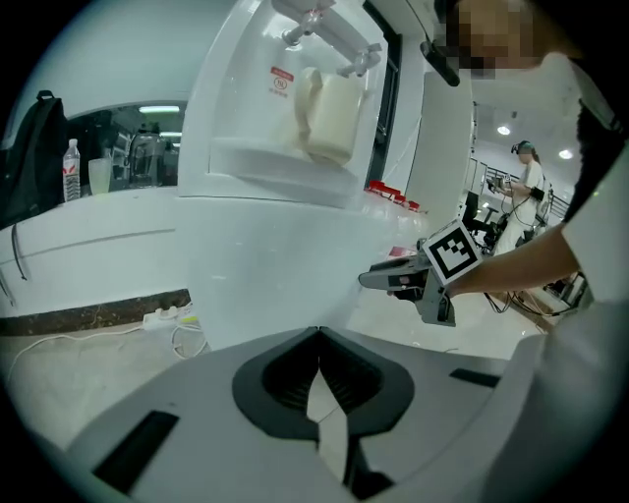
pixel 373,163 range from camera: 1219 mm
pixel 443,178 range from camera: 830 mm
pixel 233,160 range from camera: 117 mm
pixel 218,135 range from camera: 103 mm
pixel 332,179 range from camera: 188 mm
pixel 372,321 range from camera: 555 mm
